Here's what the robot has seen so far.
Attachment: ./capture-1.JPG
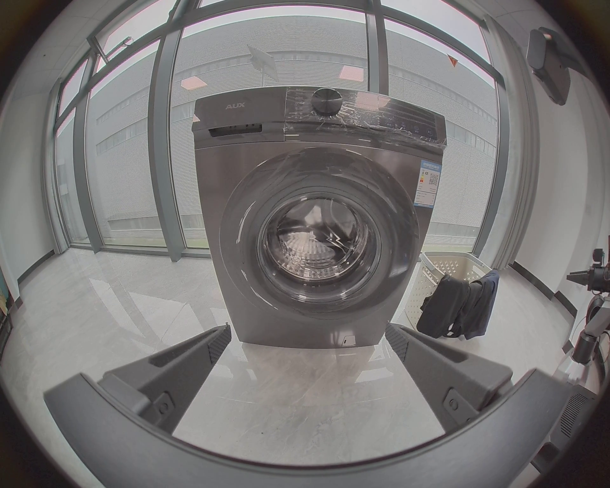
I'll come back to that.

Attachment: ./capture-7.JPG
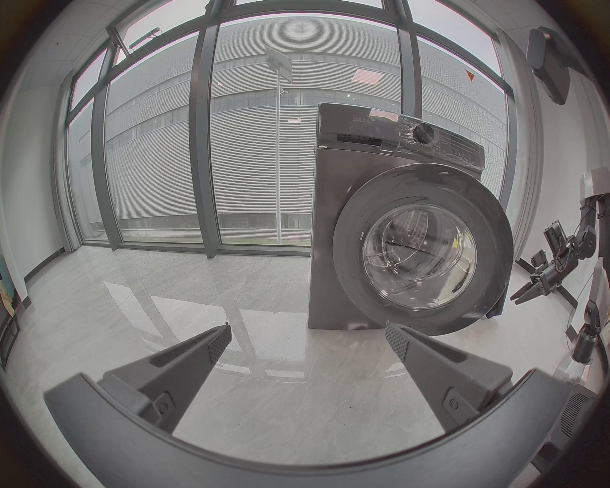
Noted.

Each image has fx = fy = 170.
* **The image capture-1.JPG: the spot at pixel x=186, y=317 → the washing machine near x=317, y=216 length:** 0.83 metres
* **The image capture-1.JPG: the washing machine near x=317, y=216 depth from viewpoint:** 0.39 metres
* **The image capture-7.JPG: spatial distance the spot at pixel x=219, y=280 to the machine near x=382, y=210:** 1.02 metres
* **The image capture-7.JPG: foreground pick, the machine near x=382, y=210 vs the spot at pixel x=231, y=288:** the machine near x=382, y=210
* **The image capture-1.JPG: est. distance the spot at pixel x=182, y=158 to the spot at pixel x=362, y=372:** 1.64 metres
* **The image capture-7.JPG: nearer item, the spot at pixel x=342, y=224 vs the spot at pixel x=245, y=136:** the spot at pixel x=342, y=224
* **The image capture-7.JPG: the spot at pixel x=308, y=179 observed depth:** 1.13 metres
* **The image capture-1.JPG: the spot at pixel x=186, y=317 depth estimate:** 0.69 metres
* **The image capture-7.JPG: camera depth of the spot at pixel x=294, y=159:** 1.07 metres
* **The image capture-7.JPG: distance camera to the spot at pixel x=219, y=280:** 1.00 metres
